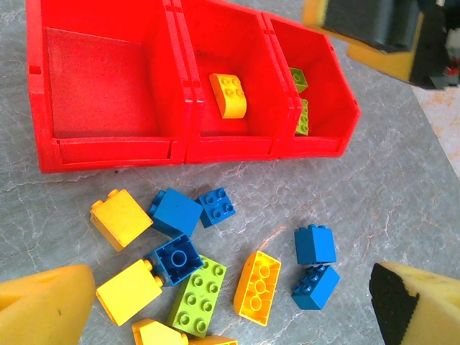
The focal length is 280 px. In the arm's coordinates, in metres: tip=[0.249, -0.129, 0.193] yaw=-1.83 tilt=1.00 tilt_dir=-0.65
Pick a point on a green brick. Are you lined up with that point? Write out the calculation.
Green brick: pixel (198, 296)
Going straight down, the gripper lands at: (131, 293)
Gap right in the image ≈ 0.059 m
Gap up in the image ≈ -0.002 m
Image right, in the arm's axes = (cos(yaw), sin(yaw)) = (cos(-1.83), sin(-1.83)) = (-0.256, -0.967)
Image up, in the arm's axes = (-sin(yaw), cos(yaw)) = (0.967, -0.256)
Move = gap right × image right + gap up × image up = 0.059 × (-0.256, -0.967) + (-0.002) × (0.967, -0.256) = (-0.017, -0.057) m
New position = tip + move = (0.249, -0.129) + (-0.017, -0.057) = (0.232, -0.186) m
Distance to move = √((-0.017)² + (-0.057)²) = 0.059 m
Lined up (within 0.02 m)? 0.059 ≥ 0.02, so no
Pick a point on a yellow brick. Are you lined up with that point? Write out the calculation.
Yellow brick: pixel (258, 284)
Going straight down, the gripper lands at: (131, 293)
Gap right in the image ≈ 0.126 m
Gap up in the image ≈ 0.011 m
Image right, in the arm's axes = (cos(yaw), sin(yaw)) = (cos(-1.83), sin(-1.83)) = (-0.256, -0.967)
Image up, in the arm's axes = (-sin(yaw), cos(yaw)) = (0.967, -0.256)
Move = gap right × image right + gap up × image up = 0.126 × (-0.256, -0.967) + 0.011 × (0.967, -0.256) = (-0.022, -0.125) m
New position = tip + move = (0.249, -0.129) + (-0.022, -0.125) = (0.227, -0.254) m
Distance to move = √((-0.022)² + (-0.125)²) = 0.127 m
Lined up (within 0.02 m)? 0.127 ≥ 0.02, so no
